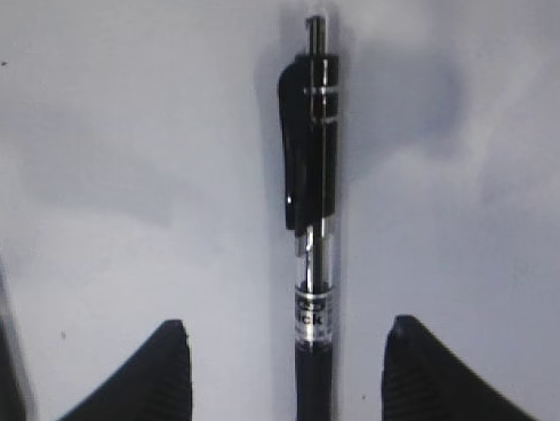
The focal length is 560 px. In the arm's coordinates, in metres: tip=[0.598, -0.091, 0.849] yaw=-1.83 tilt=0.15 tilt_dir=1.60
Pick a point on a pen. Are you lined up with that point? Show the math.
Pen: pixel (306, 84)
Where the gripper would land: (299, 242)
Gap right in the picture: about 0.001 m
Gap up in the picture: about 0.044 m
Picture right, in the arm's axes = (cos(yaw), sin(yaw)) = (cos(-1.83), sin(-1.83)) = (-0.256, -0.967)
Picture up, in the arm's axes = (-sin(yaw), cos(yaw)) = (0.967, -0.256)
Move = gap right * picture right + gap up * picture up = 0.001 * (-0.256, -0.967) + 0.044 * (0.967, -0.256) = (0.042, -0.012) m
Goal = tip + move = (0.598, -0.091) + (0.042, -0.012) = (0.640, -0.103) m
Distance to move = sqrt(0.042^2 + (-0.012)^2) = 0.044 m
Lined up (within 0.02 m)? 0.044 >= 0.02, so no
